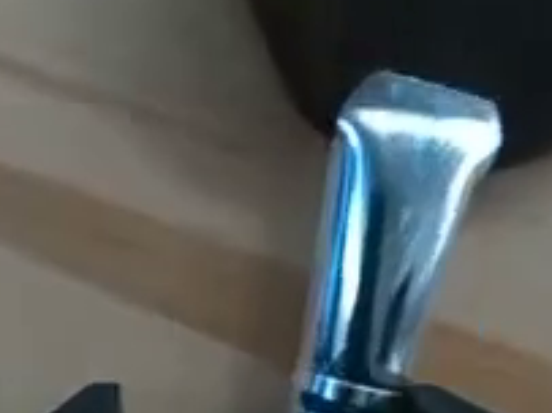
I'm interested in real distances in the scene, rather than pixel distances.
Say how far the spot at column 80, row 338 is from the spot at column 142, row 158.
Answer:
2.2cm
Length of the straight line joining the spot at column 101, row 134 and the spot at column 534, row 349?
Answer:
5.9cm
Checking: how far is the spot at column 392, row 305 from the spot at column 338, row 373?
Answer:
1.0cm
